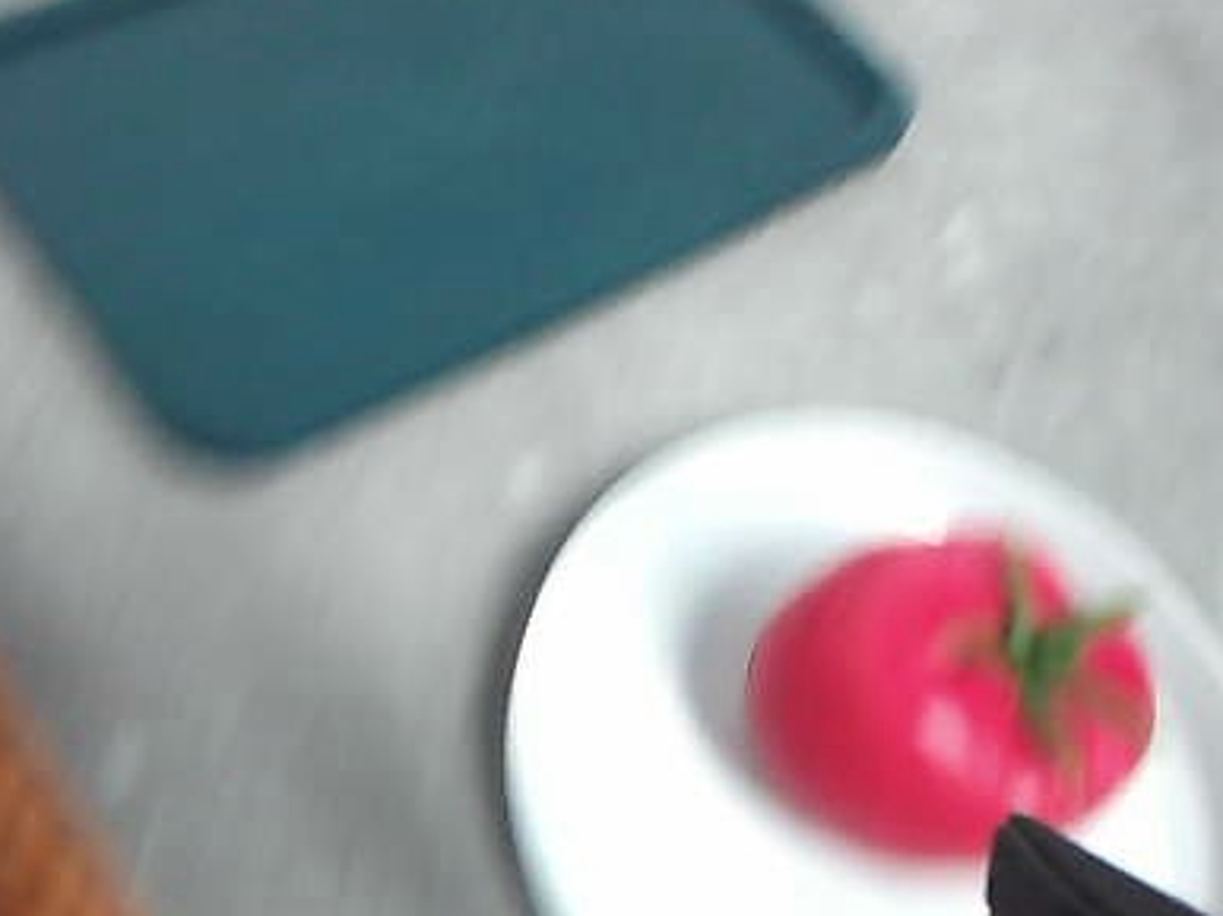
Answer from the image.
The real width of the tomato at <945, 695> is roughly 8.2 cm.
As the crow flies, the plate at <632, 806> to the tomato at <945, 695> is 7.9 cm.
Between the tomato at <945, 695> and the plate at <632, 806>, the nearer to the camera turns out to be the tomato.
